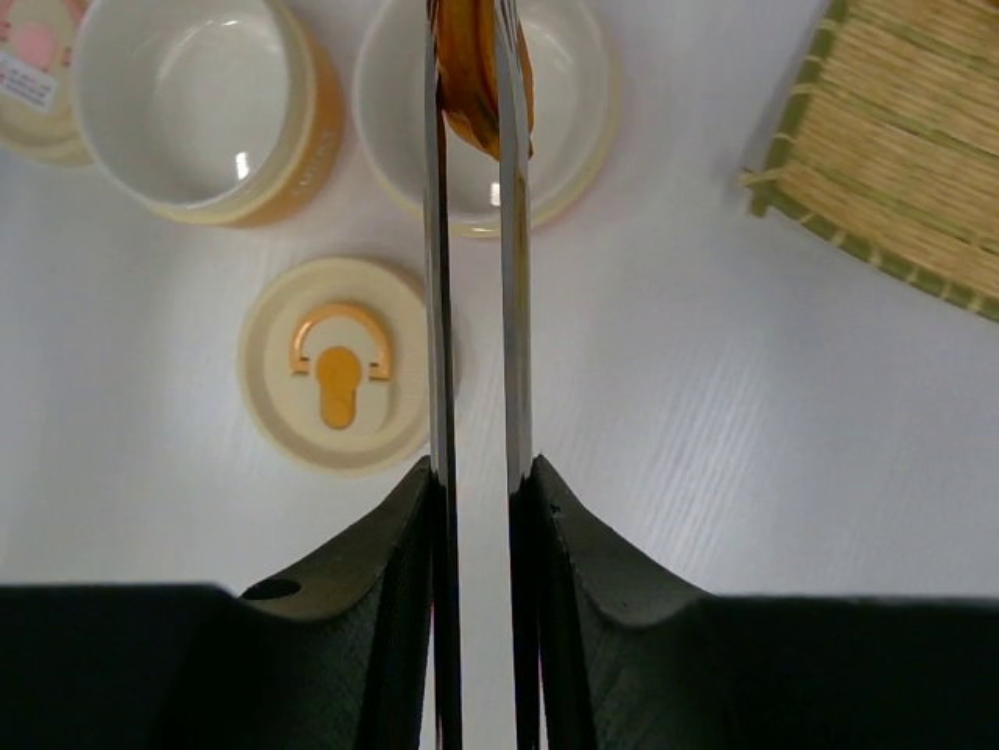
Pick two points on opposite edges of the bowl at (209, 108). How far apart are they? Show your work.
Real span ≈ 12.1 cm
Opposite edges: (77, 113), (342, 113)
Apparent span = 342 - 77 = 265 px
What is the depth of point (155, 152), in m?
0.310
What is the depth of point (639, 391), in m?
0.312
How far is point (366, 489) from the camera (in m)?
0.342
